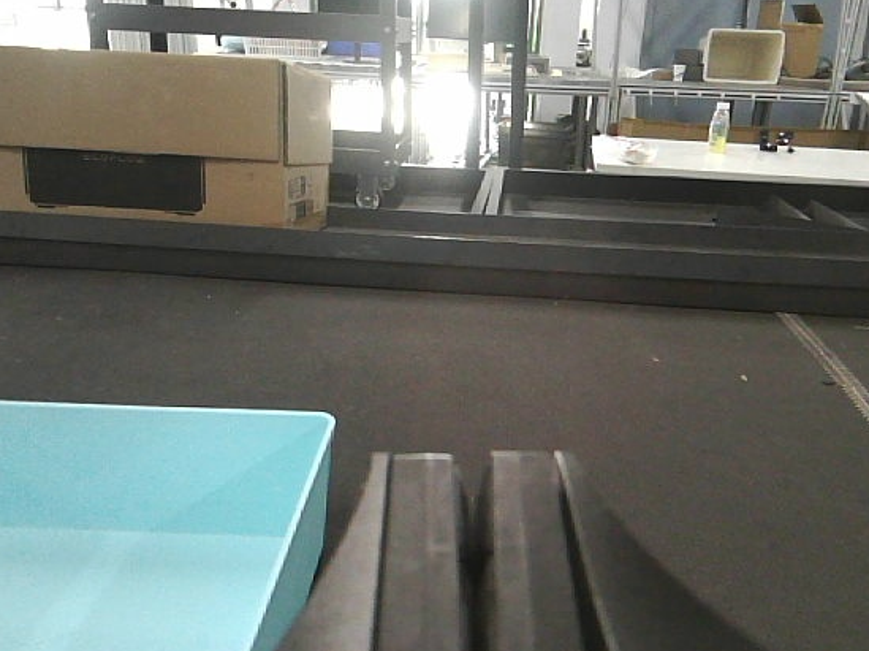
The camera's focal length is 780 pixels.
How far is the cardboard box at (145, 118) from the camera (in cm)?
102.4
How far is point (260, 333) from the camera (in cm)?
90.2
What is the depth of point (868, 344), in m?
0.920
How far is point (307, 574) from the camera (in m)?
0.486
